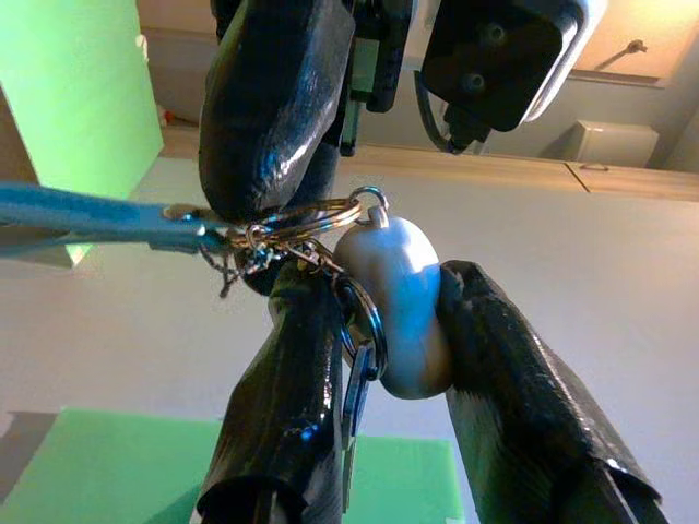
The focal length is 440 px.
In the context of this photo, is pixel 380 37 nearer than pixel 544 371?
No

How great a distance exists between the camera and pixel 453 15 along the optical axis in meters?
0.135

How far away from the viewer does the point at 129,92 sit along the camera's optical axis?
0.877m

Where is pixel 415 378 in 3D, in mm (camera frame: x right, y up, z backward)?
(14, -22, -81)

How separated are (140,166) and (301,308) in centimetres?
97.3

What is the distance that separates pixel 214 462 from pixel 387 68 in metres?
0.141

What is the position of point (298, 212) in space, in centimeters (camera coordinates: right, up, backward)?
(-0.8, 0.9, -8.4)

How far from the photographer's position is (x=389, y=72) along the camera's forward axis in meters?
0.159

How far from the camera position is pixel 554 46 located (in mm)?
130

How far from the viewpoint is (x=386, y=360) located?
0.082 metres

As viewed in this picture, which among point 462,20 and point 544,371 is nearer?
point 544,371

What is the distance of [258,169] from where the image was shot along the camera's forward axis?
74mm

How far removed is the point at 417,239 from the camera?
92 mm

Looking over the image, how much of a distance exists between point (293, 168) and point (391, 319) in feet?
0.109

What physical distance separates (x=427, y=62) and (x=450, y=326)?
101mm

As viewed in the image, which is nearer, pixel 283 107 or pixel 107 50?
pixel 283 107

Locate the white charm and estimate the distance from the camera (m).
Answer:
(399, 300), 0.084 m

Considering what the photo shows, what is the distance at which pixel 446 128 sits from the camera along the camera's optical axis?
17.1 centimetres
